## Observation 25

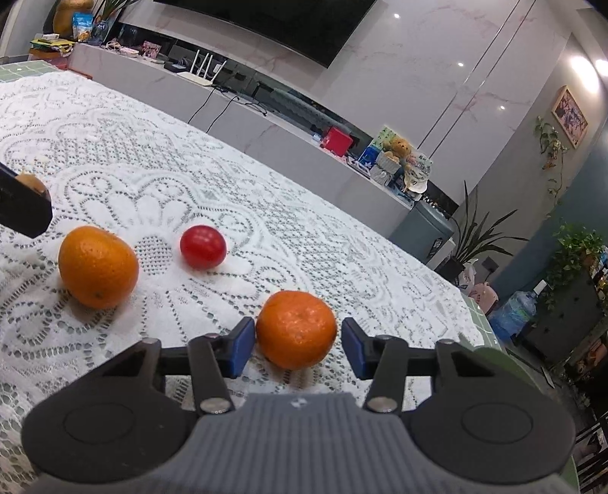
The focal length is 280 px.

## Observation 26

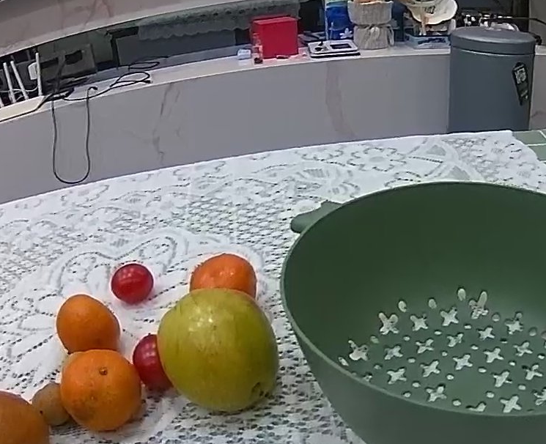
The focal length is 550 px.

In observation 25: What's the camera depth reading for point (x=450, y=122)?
About 1.44 m.
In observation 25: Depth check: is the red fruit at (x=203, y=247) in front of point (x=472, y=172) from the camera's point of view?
Yep.
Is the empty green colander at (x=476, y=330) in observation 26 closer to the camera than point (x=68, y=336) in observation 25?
Nope.
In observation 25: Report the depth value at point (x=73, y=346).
About 0.10 m.
